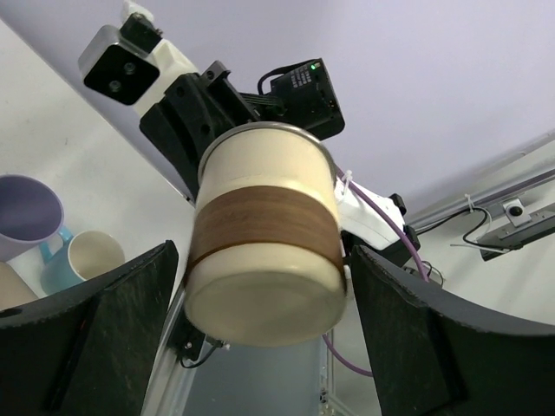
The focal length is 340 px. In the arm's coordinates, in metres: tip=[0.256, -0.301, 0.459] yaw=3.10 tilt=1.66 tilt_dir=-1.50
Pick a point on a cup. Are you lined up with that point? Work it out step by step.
Cup: pixel (88, 255)
Where the gripper would land, going straight down: (262, 250)
Gap right in the image ≈ 0.032 m (measured in the arm's xy plane; from this camera angle, the point appears left of the landing spot)
Gap up in the image ≈ 0.217 m
Image right, in the arm's axes = (cos(yaw), sin(yaw)) = (cos(3.10), sin(3.10)) = (-0.999, 0.042)
Image up, in the arm's axes = (-sin(yaw), cos(yaw)) = (-0.042, -0.999)
Move = gap right × image right + gap up × image up = 0.032 × (-0.999, 0.042) + 0.217 × (-0.042, -0.999) = (-0.041, -0.215) m
New position = tip + move = (0.256, -0.301) + (-0.041, -0.215) = (0.215, -0.516) m
Length of the move = √((-0.041)² + (-0.215)²) = 0.219 m
Lined up (within 0.02 m)? 0.219 ≥ 0.02, so no
